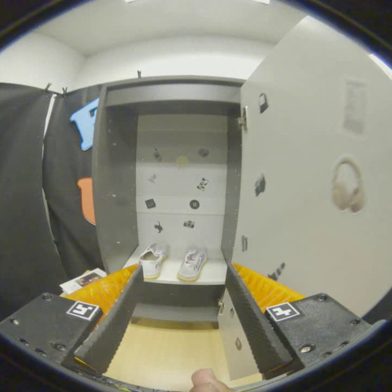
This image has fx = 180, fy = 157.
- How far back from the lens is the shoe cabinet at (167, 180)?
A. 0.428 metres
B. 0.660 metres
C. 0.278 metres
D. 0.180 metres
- B. 0.660 metres
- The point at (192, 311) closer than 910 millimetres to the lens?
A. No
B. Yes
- B. Yes
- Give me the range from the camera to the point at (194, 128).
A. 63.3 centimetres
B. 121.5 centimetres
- A. 63.3 centimetres
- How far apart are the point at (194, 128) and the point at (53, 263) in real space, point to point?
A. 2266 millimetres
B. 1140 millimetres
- B. 1140 millimetres
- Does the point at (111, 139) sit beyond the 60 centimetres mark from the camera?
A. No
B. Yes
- A. No
